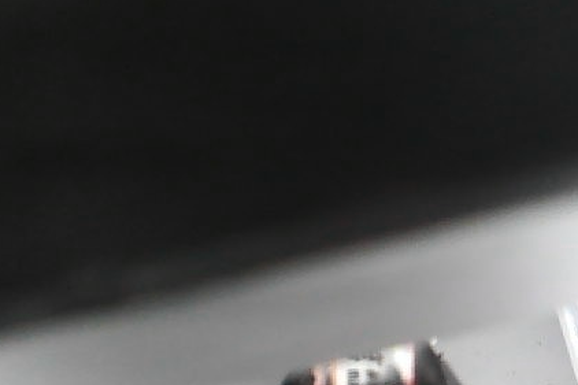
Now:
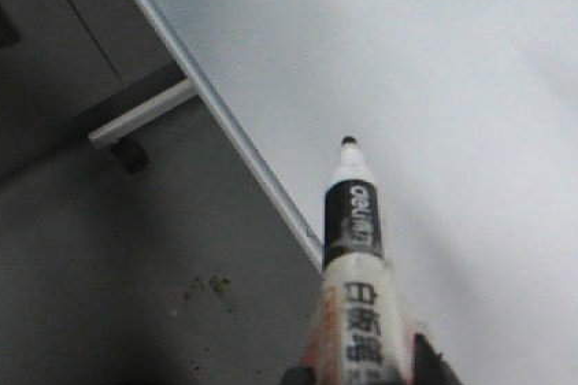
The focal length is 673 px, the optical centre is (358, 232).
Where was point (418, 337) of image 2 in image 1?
moved
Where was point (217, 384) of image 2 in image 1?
hidden
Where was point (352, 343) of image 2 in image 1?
moved
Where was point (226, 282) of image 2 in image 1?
hidden
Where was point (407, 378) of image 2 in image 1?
on the gripper
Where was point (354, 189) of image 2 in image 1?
out of view
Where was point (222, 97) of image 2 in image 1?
hidden
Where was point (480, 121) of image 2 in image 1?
out of view
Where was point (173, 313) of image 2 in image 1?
hidden
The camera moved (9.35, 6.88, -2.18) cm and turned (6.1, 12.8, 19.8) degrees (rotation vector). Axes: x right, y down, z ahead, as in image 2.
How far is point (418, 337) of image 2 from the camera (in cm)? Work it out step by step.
Same point in image 1: it moved, so can't triangulate
Depth: about 12.7 cm
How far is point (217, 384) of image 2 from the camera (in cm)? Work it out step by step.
Same point in image 1: hidden, so can't triangulate
Depth: about 110.9 cm
